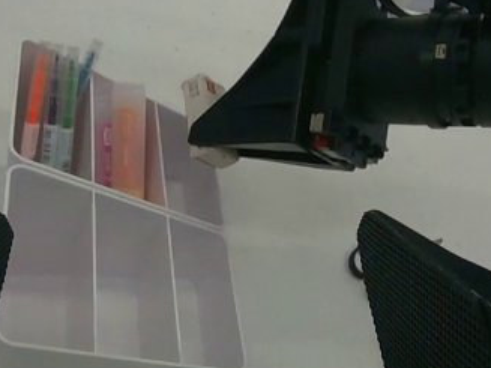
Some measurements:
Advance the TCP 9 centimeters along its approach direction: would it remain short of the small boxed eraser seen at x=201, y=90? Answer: Yep
